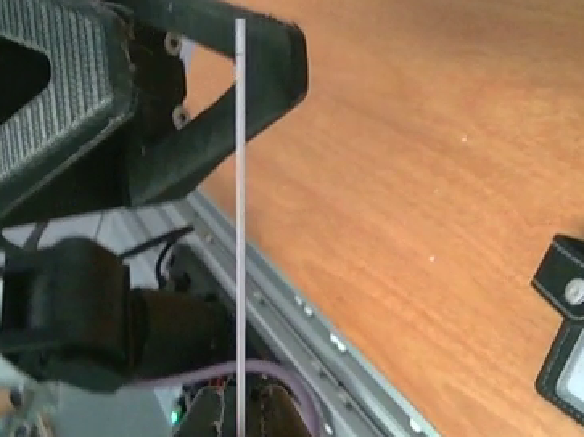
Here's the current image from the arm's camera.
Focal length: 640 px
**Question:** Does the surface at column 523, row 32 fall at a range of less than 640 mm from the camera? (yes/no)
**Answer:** Yes

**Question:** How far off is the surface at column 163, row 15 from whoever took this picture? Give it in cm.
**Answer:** 15.1 cm

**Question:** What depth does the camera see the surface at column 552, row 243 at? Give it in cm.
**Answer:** 24.8 cm

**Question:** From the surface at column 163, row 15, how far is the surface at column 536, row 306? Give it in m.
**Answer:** 0.197 m

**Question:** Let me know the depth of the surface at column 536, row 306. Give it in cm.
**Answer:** 27.0 cm

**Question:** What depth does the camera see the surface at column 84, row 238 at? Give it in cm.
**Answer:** 39.9 cm

